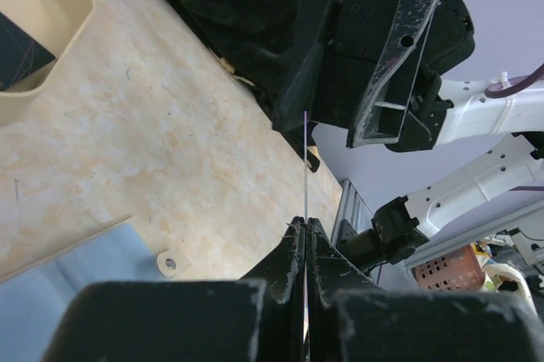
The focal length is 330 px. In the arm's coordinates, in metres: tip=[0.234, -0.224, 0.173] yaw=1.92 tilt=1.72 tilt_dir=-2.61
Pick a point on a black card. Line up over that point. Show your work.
Black card: at (14, 56)
Spot straight below the gripper: (110, 340)
Gap right in the picture ≈ -0.161 m
Gap up in the picture ≈ 0.124 m
Picture right, in the arm's axes = (cos(yaw), sin(yaw)) = (cos(1.92), sin(1.92)) = (-0.342, 0.940)
Picture up, in the arm's axes = (-sin(yaw), cos(yaw)) = (-0.940, -0.342)
Move = gap right · picture right + gap up · picture up = -0.161 · (-0.342, 0.940) + 0.124 · (-0.940, -0.342) = (-0.061, -0.194) m
Target = tip + move = (0.234, -0.224) + (-0.061, -0.194) = (0.173, -0.418) m
Length of the move = √((-0.061)² + (-0.194)²) = 0.203 m
Lined up to begin with (within 0.02 m)? 0.203 ≥ 0.02, so no
